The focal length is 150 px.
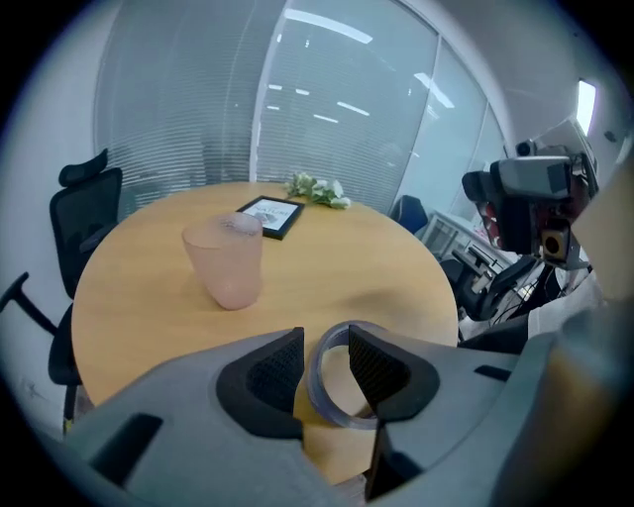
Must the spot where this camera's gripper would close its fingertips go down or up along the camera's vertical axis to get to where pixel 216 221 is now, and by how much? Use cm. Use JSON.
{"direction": "up", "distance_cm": 9.0}

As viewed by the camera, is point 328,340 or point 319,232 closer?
point 328,340

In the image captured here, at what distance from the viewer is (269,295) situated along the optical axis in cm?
19.2

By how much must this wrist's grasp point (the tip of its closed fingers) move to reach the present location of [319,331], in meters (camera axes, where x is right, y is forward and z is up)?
(-0.009, 0.055, -0.037)

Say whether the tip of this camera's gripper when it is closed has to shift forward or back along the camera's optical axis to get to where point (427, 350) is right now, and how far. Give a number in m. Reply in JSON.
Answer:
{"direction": "back", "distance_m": 0.051}

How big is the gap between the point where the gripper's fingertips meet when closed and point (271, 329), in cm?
8.3

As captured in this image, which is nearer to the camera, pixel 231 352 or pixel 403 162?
pixel 231 352

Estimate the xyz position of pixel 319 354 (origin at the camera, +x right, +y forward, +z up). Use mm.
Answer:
(-1, 116, -88)

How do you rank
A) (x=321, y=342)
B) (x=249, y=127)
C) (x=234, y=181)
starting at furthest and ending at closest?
(x=234, y=181) > (x=249, y=127) > (x=321, y=342)

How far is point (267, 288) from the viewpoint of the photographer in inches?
7.92

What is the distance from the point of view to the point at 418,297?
24.0 cm

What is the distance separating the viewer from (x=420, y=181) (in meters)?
1.056

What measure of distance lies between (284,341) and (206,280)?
98mm

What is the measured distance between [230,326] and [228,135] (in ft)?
2.878

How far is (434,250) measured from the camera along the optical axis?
1.866 metres

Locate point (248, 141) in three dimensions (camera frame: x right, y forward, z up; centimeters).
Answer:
(-36.9, 61.5, 58.2)

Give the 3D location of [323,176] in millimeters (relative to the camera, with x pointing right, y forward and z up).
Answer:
(19, 852, 475)

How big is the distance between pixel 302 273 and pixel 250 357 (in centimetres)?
17.8

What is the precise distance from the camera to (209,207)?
37.8 centimetres

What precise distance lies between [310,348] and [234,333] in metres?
0.085

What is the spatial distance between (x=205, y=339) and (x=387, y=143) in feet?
4.027

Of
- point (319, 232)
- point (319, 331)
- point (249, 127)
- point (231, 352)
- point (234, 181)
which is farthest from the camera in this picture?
point (234, 181)

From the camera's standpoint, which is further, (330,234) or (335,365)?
(330,234)

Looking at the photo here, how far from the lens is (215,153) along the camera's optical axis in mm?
592

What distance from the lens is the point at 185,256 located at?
0.208 meters

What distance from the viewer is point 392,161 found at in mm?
909

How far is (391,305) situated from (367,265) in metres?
0.097
